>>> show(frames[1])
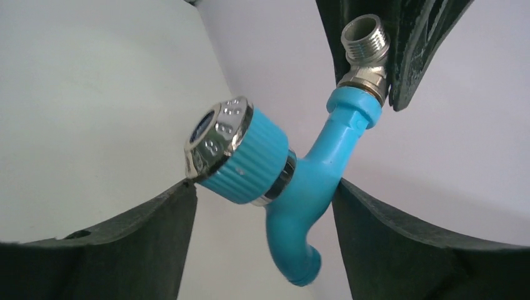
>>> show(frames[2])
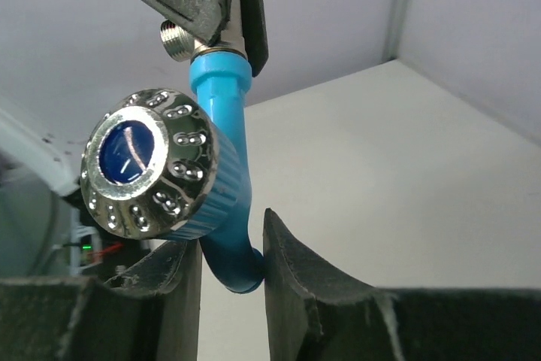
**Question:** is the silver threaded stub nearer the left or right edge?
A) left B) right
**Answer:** A

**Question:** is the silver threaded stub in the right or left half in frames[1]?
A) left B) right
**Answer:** B

